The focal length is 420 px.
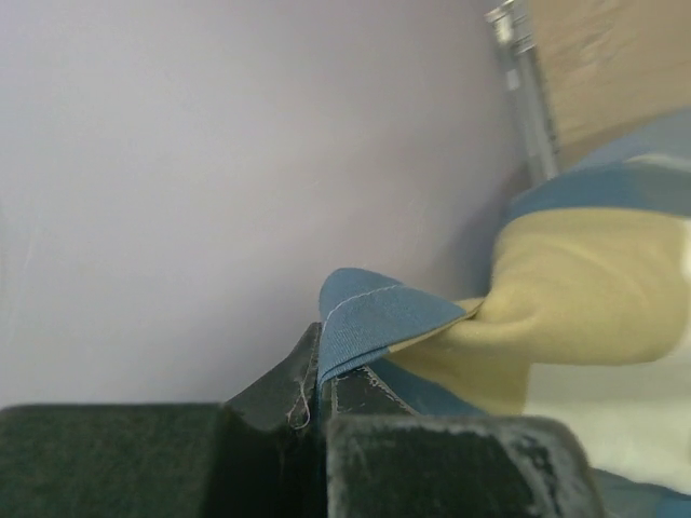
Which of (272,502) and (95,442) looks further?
(272,502)

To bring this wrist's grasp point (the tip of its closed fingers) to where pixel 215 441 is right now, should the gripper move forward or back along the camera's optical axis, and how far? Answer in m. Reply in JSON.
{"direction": "back", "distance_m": 0.114}

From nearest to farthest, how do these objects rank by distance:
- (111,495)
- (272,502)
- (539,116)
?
(111,495) < (272,502) < (539,116)

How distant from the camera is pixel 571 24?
1.506 feet

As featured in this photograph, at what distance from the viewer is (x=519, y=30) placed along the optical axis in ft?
1.66

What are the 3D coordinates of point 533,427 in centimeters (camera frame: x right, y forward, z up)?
(1.4, 3.3, -1.3)

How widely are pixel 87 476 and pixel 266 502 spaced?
29 mm

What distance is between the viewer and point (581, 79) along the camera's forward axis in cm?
44.4

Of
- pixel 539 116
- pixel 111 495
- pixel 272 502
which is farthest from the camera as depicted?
pixel 539 116

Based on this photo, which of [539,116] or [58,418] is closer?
[58,418]

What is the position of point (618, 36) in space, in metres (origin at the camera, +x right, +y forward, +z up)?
(0.275, 0.427, 0.233)

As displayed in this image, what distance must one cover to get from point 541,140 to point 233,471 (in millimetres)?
509

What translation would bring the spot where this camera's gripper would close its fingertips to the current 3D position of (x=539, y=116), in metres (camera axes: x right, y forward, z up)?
(0.222, 0.324, 0.191)

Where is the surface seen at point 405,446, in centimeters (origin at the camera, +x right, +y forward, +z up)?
(0.4, 3.1, -1.4)

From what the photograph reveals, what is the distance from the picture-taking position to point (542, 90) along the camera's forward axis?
47.2 cm

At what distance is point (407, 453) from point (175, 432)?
18 millimetres

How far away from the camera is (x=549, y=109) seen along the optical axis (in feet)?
1.52

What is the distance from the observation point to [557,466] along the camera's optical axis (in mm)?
30

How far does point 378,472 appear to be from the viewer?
3.0 cm

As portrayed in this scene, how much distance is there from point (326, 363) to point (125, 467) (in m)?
0.08

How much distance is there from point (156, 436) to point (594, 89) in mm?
521

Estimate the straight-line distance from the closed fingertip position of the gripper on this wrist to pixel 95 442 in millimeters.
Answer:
118

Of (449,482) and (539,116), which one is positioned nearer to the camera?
(449,482)

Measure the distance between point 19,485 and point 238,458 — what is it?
0.056 feet

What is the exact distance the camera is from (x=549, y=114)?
46.2cm

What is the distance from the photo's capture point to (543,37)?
18.89 inches
